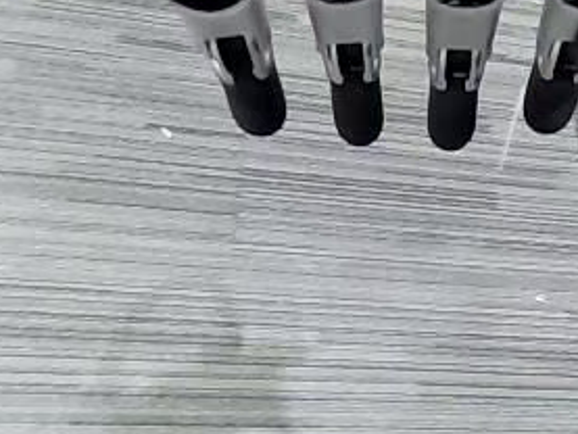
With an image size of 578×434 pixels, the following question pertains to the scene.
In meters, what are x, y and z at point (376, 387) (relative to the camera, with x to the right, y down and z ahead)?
(0.086, 0.171, 0.646)

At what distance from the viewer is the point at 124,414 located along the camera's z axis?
633 mm

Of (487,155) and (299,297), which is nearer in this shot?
(299,297)

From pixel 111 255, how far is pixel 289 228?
0.176m

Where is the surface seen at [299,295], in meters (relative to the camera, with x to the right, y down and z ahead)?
(0.011, 0.083, 0.699)

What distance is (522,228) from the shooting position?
75.6 cm

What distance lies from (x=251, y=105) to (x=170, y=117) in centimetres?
64.4

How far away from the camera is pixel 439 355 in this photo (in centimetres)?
66.6

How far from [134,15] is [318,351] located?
0.486 metres

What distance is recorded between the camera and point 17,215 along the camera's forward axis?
737 millimetres

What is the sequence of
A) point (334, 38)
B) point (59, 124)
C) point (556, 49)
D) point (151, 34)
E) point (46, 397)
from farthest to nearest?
point (151, 34) → point (59, 124) → point (46, 397) → point (334, 38) → point (556, 49)

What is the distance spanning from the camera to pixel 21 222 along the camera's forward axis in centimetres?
73.4

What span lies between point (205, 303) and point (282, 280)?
79mm

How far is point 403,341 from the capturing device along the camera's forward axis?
67.4 centimetres

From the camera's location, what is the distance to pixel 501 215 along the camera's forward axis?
76.6cm

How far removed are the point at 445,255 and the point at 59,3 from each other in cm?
54.8

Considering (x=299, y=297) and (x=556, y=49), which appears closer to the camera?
(x=556, y=49)

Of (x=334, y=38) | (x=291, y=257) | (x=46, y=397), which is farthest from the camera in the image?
(x=291, y=257)

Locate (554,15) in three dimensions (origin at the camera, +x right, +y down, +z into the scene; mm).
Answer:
(46, -36, 112)

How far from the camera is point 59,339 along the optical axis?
0.670 metres

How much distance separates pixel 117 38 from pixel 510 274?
54.0cm

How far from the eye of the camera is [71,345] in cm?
66.7

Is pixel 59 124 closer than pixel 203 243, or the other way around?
pixel 203 243
